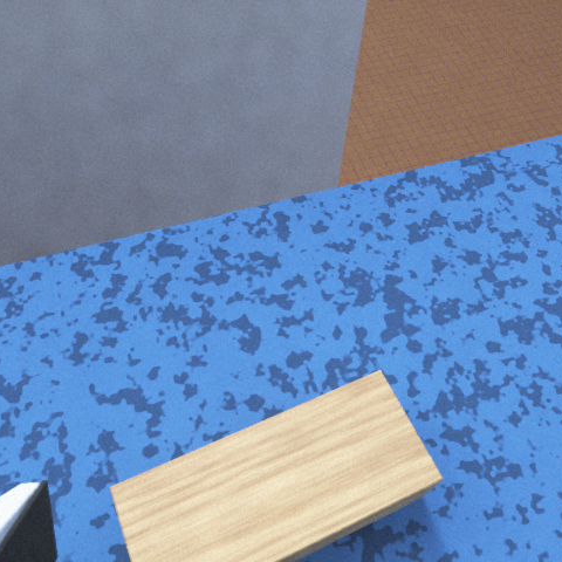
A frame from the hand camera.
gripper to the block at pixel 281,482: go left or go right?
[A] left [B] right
A
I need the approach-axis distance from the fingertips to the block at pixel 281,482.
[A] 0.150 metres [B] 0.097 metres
B
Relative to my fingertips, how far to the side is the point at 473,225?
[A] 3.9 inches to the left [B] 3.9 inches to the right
B
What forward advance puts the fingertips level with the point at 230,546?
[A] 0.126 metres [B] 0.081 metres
B
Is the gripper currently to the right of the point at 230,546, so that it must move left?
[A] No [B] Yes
B
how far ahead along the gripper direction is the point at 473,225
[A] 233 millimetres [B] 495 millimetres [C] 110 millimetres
A
